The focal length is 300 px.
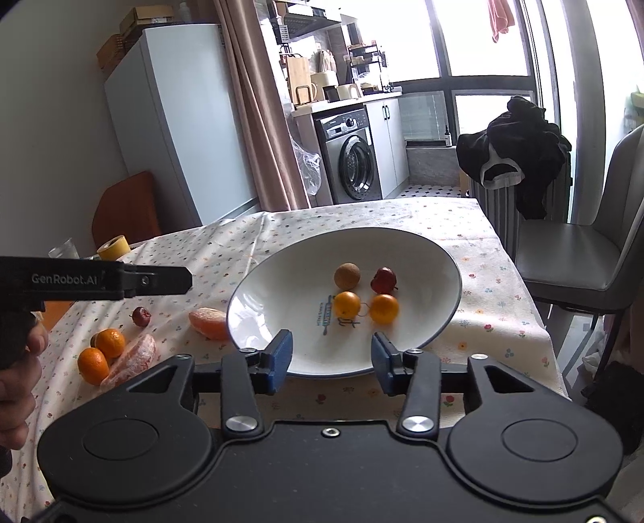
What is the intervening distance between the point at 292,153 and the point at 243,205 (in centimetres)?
33.1

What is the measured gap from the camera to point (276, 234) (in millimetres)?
475

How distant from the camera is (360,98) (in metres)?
1.804

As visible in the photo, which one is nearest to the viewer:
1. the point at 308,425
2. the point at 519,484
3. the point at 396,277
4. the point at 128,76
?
the point at 519,484

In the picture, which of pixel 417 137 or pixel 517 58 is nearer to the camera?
pixel 517 58

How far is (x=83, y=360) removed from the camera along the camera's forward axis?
23.0 cm

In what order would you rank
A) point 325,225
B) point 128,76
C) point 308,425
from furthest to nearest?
point 128,76 → point 325,225 → point 308,425

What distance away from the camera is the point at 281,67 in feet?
4.584

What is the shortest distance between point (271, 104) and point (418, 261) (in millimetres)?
1201

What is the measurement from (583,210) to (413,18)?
2.260 metres

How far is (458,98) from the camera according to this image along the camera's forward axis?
215.9 centimetres

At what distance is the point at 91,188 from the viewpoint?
105.6 centimetres

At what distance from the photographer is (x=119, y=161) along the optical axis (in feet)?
3.762

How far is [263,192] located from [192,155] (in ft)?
1.221

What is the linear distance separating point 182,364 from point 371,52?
2907 mm

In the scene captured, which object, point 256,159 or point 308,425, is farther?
point 256,159

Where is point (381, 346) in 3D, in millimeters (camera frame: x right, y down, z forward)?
(19, 31, 111)

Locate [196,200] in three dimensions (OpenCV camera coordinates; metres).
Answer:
(-0.506, -0.246, 1.037)

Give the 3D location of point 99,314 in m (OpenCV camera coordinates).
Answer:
(-0.376, 0.079, 0.376)

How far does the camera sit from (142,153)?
1038 mm

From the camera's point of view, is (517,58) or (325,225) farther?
(517,58)

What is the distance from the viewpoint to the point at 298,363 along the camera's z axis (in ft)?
0.737

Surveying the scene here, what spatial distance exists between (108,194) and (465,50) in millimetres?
2719
